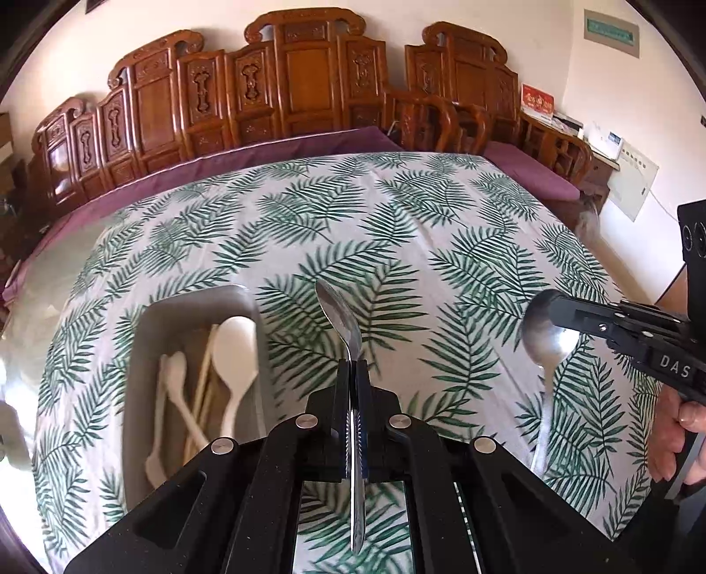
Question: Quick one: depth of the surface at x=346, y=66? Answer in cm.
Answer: I'd say 84.5 cm.

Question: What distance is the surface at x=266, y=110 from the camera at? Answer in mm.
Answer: 897 mm from the camera.

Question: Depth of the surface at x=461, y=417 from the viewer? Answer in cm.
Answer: The depth is 20.2 cm.

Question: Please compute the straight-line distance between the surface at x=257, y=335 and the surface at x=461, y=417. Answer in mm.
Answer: ~182 mm

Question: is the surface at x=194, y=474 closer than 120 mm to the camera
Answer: Yes

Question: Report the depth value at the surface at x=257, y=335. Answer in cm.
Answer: The depth is 20.2 cm.

